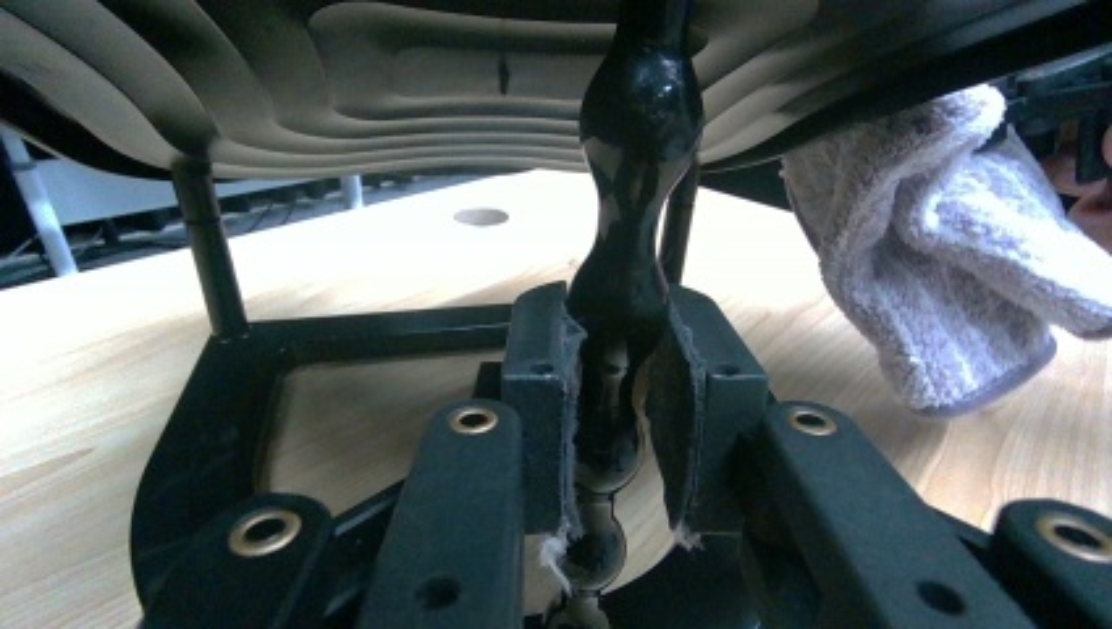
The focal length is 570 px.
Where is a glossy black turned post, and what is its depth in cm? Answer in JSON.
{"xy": [643, 106], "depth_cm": 7.4}
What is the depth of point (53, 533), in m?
0.203
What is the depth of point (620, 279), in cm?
8.9
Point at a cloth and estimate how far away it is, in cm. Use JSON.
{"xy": [958, 266], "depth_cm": 21.3}
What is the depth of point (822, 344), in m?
0.351
